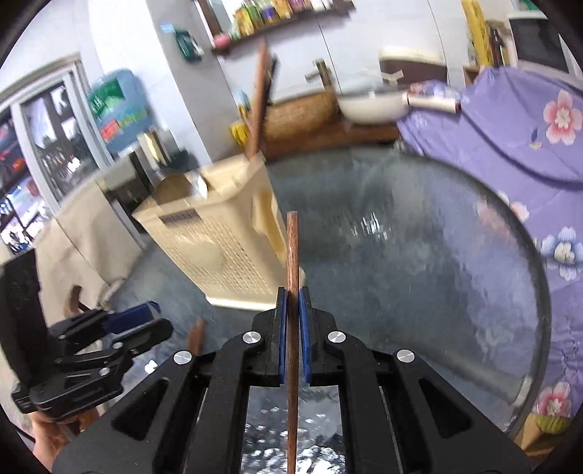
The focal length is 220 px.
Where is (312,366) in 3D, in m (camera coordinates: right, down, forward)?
(0.007, 0.045, 0.067)

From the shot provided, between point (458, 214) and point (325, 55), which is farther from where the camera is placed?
point (325, 55)

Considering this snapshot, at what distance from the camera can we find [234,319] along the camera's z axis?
259mm

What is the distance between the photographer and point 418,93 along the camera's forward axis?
0.54 metres

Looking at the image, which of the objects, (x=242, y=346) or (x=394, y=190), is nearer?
(x=242, y=346)

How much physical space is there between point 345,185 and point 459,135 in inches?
17.40

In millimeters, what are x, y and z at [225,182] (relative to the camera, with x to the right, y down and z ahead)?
(-68, -55, 224)

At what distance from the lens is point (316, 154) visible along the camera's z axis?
60.9 cm

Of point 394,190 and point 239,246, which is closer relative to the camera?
point 239,246

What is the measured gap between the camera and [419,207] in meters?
0.30

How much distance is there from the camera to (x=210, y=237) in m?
0.18

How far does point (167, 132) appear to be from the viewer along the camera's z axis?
882 millimetres

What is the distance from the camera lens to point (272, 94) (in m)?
1.04

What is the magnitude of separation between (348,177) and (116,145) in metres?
1.00

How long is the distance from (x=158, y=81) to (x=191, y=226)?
40.04 inches

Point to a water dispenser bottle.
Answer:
(120, 109)

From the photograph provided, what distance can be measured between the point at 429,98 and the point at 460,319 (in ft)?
2.12

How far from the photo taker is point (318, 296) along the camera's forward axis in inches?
9.77
